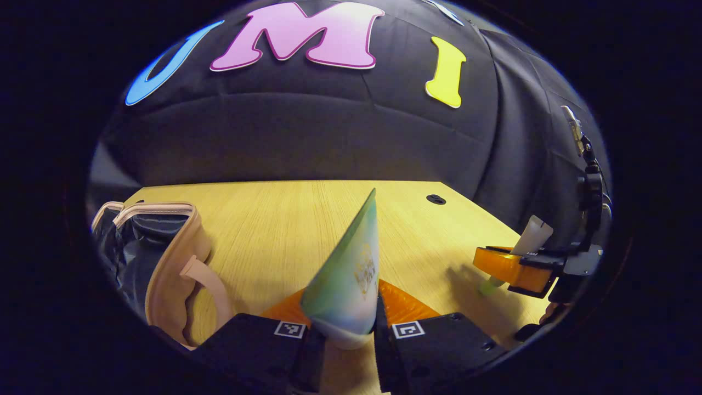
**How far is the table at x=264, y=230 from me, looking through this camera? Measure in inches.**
10.7 in

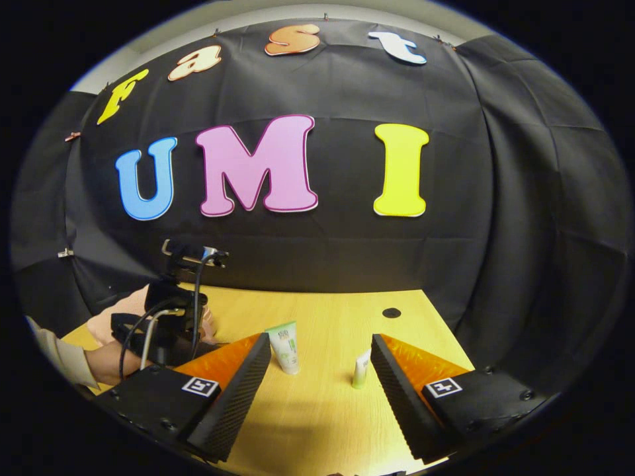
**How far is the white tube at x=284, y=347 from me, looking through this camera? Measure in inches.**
12.9 in

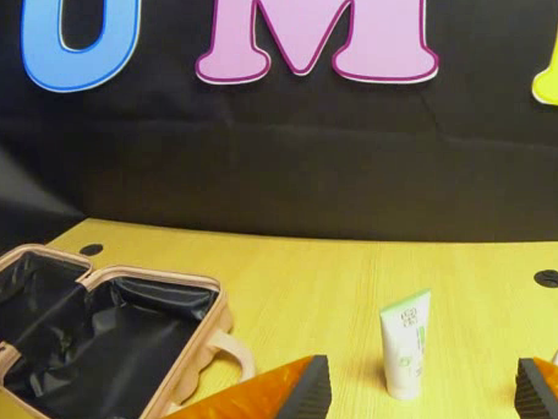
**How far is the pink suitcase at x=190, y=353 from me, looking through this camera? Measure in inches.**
15.5 in

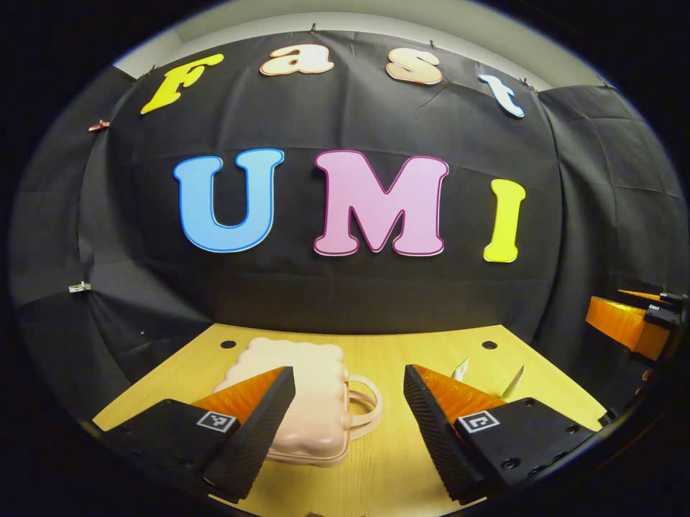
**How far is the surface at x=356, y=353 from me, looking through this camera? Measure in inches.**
23.9 in

